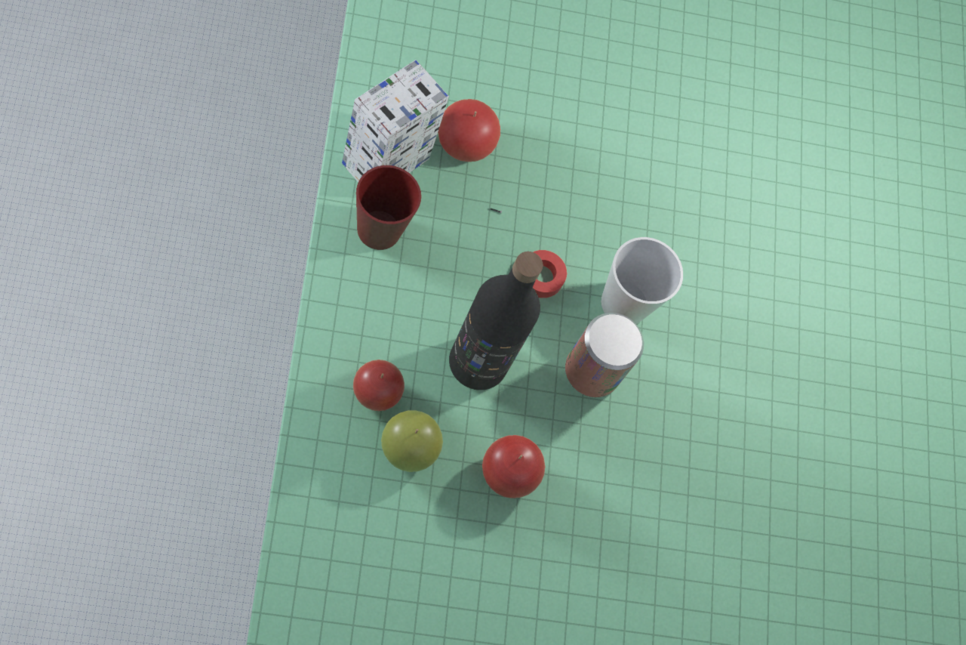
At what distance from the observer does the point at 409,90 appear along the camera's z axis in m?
1.798

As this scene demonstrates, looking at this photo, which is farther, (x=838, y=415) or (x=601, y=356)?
(x=838, y=415)

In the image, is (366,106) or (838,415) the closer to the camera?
(366,106)

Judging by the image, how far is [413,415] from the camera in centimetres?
175.4

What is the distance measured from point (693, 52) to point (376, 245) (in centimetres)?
56.5

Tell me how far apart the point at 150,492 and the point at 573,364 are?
1.115 meters

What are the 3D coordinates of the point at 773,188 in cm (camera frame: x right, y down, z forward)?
(40.0, -18.5, 203.8)

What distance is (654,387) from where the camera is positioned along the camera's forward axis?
1893 millimetres

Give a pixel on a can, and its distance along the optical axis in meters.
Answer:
(604, 355), 1.775 meters

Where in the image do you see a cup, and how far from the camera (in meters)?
(641,279), 1.920 meters

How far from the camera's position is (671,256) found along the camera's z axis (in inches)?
72.93

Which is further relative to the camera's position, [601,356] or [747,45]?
[747,45]

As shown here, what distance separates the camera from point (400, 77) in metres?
1.803

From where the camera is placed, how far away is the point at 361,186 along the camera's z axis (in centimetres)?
182.0

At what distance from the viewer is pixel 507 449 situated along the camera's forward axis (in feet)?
5.753

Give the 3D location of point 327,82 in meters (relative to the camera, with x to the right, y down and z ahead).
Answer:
(-0.319, -0.493, 3.042)

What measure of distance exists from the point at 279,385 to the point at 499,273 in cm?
97.3

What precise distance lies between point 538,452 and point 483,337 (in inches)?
6.49

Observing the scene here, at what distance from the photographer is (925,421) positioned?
194.6cm
